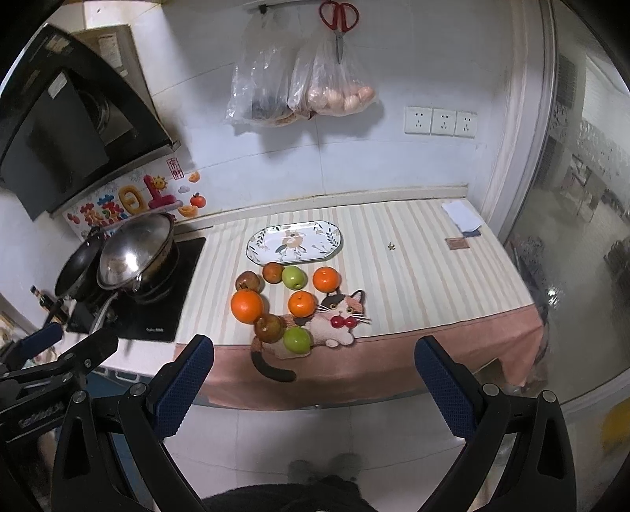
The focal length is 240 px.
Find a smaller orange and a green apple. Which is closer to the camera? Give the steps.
Smaller orange: at (302, 305), depth ≈ 54.1 cm
Green apple: at (296, 338), depth ≈ 48.8 cm
Depths: 48.8 < 54.1
Answer: green apple
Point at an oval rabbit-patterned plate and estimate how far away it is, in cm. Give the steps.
Location: (300, 242)
Opposite edges: (246, 249), (341, 237)
Apparent size = √((341 - 246)² + (249 - 237)²) = 96 px
Physical size ≈ 28.1 cm
Distance = focal length · physical size / apparent size = 240 · 28.1 / 96 = 70.2 cm
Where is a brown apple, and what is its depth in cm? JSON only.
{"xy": [272, 271], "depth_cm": 61.2}
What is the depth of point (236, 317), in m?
0.543
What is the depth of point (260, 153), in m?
0.671
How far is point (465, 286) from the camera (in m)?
0.549
